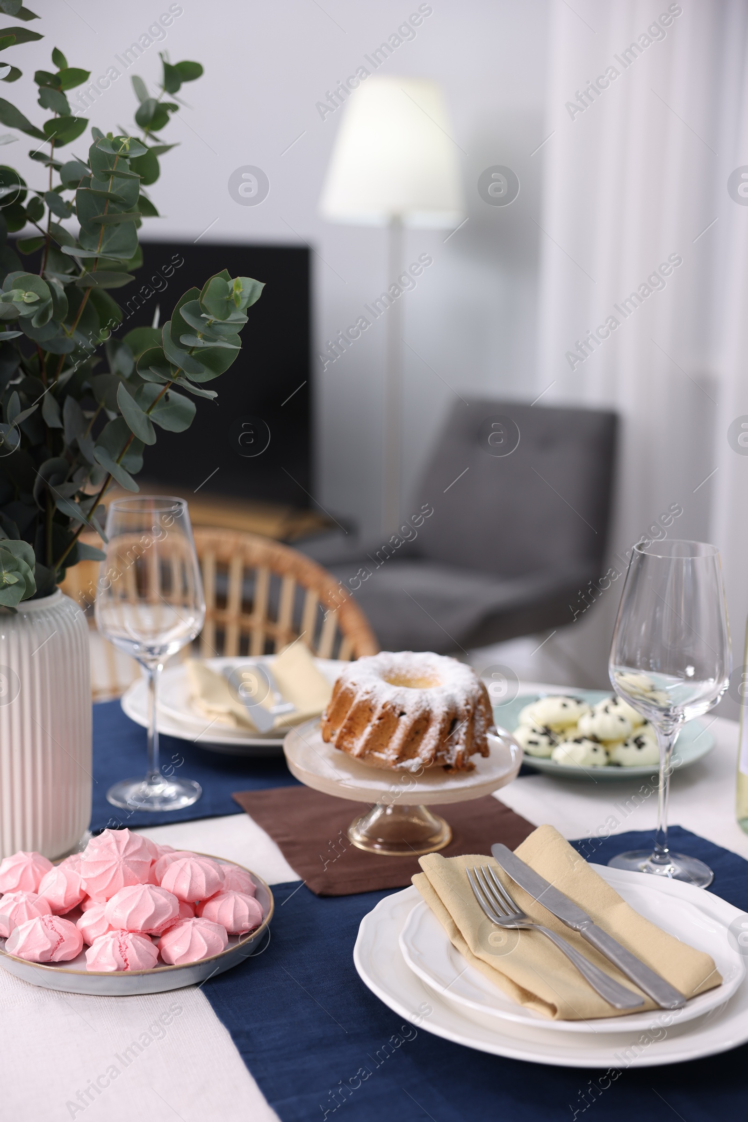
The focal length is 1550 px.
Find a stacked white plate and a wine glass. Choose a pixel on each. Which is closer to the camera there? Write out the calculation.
Stacked white plate: at (200, 724), depth ≈ 144.6 cm
Wine glass: at (672, 665), depth ≈ 118.5 cm
Depths: 118.5 < 144.6
Answer: wine glass
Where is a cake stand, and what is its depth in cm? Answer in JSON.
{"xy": [397, 790], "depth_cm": 119.3}
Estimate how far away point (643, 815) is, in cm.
133.0
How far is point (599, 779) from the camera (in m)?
1.374
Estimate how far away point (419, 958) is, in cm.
104.3
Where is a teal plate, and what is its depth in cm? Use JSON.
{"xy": [682, 751], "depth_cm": 141.4}
